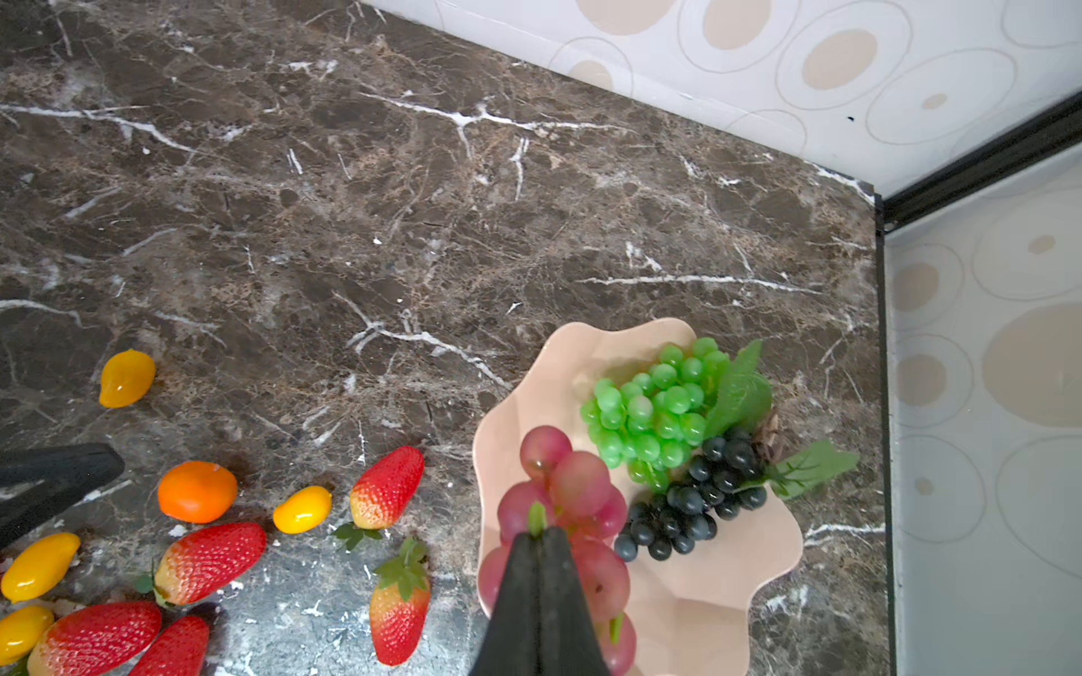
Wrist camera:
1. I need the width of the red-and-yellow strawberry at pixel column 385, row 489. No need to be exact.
4 cm
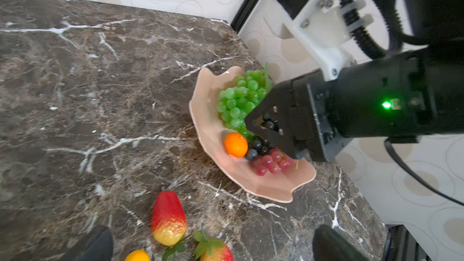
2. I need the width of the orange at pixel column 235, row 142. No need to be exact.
4 cm
